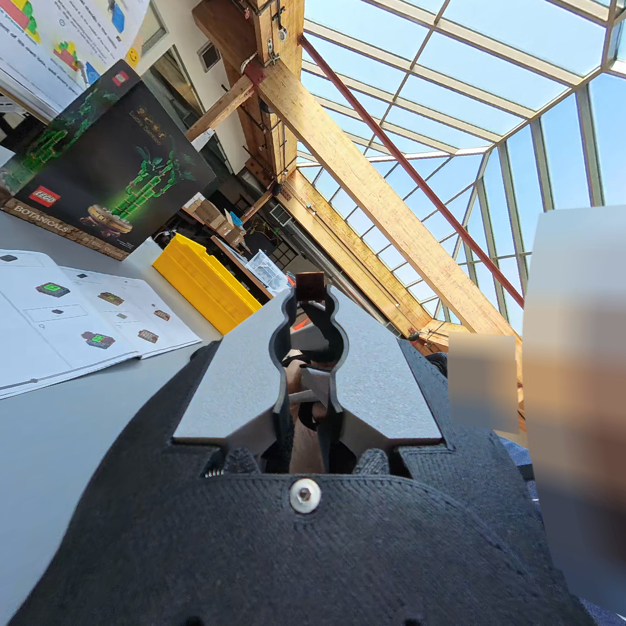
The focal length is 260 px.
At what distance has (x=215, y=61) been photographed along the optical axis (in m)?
4.97

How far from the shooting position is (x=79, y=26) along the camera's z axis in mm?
367

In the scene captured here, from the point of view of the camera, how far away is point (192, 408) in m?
0.07

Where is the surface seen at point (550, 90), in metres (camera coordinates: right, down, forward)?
(3.811, -3.565, 4.214)

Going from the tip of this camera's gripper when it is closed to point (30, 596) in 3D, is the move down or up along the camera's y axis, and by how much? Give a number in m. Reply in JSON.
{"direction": "down", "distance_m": 0.060}

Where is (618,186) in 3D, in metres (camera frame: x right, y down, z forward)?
(4.322, -1.795, 3.721)

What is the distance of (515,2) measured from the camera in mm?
3333

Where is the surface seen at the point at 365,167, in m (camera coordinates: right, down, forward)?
(0.893, -2.490, 4.481)

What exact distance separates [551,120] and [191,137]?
237.13 inches

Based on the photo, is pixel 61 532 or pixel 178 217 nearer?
pixel 61 532

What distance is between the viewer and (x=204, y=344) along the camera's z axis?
55.4 cm

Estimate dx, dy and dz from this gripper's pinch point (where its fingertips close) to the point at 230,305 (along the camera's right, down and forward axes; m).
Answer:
(-0.211, -0.005, 0.518)

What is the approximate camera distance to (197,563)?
4.2cm

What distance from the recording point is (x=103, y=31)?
0.40 m

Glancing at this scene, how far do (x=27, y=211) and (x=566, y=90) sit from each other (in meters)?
6.61

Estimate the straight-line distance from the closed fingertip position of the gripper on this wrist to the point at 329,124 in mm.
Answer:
5258

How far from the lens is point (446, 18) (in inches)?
146.82

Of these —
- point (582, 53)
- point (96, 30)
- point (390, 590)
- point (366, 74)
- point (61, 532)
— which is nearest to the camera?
point (390, 590)

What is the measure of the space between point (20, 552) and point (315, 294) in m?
0.22

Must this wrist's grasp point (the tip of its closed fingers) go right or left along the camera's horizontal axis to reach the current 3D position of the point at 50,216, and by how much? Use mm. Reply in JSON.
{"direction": "left", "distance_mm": 397}

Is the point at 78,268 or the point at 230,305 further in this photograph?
the point at 230,305

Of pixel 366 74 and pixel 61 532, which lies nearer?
pixel 61 532

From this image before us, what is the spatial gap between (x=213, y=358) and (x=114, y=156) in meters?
0.48

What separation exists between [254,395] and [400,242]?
499.4 centimetres

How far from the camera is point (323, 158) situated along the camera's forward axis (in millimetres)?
4415

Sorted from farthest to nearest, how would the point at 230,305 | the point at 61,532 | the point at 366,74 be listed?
1. the point at 366,74
2. the point at 230,305
3. the point at 61,532

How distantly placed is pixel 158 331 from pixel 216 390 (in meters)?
0.43
